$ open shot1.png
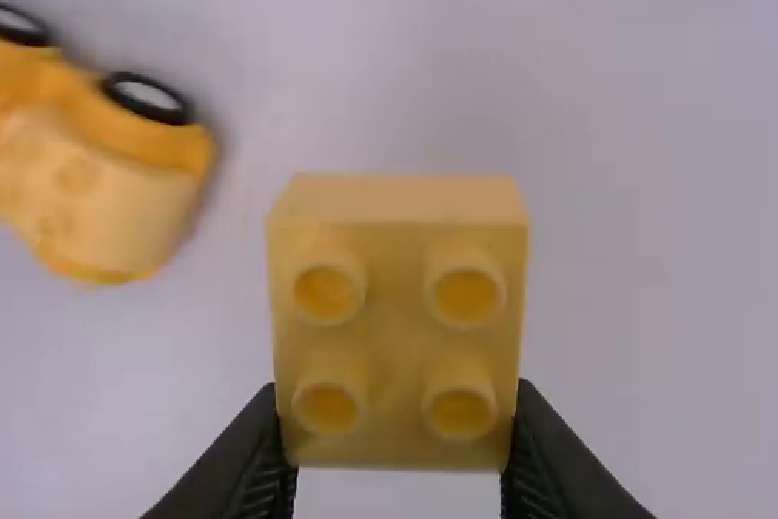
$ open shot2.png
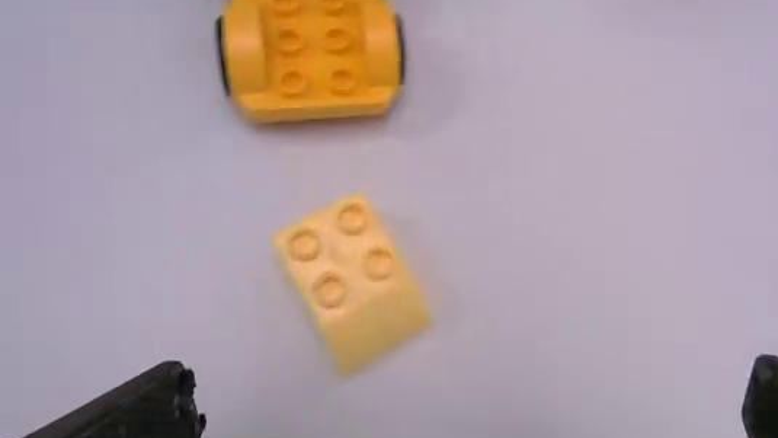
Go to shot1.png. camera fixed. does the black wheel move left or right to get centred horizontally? right
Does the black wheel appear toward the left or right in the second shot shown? left
